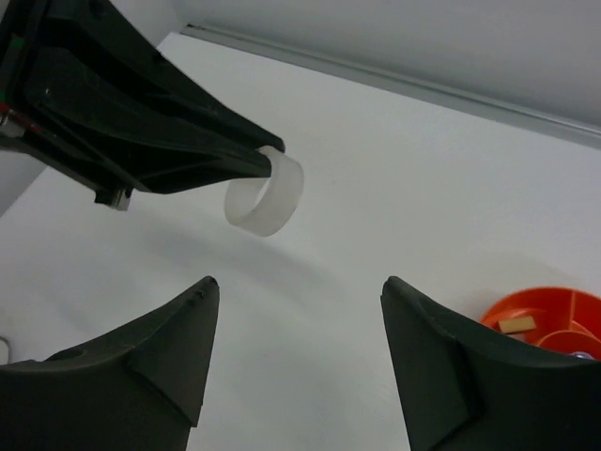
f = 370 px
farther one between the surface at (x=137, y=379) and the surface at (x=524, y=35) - the surface at (x=524, y=35)
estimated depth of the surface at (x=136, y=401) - 7.5 cm
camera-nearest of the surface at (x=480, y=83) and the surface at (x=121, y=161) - the surface at (x=121, y=161)
